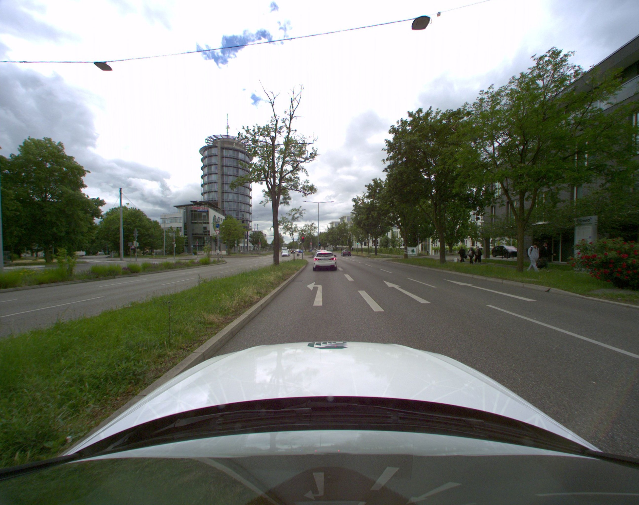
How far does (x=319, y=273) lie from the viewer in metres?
16.1

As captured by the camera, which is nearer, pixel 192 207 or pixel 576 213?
pixel 576 213

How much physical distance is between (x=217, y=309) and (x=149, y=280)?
38.3 feet

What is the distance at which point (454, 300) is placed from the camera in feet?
22.5

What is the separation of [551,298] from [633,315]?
179 cm

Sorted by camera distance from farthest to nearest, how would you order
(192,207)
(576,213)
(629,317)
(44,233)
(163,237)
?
1. (192,207)
2. (163,237)
3. (44,233)
4. (576,213)
5. (629,317)

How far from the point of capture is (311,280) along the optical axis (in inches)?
473

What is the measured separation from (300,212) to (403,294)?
71.7 ft

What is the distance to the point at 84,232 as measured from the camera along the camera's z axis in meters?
31.3

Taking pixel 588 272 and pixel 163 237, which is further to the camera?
pixel 163 237

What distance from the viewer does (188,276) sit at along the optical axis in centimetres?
1618

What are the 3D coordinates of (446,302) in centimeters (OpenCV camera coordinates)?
(342, 142, 671)

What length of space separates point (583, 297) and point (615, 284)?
213 centimetres

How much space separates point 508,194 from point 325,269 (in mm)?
12550

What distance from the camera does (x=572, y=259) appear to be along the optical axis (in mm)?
8599

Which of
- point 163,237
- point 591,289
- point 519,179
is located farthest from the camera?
point 163,237

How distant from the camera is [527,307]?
19.4 feet

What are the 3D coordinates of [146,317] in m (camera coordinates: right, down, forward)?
(-3.36, 1.23, 4.53)

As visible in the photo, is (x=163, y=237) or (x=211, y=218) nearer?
(x=163, y=237)

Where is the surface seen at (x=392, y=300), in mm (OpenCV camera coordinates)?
(2002, 1443, 7027)

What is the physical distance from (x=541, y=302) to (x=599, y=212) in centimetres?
1252

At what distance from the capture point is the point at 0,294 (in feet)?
33.1

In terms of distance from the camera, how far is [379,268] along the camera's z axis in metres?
18.2
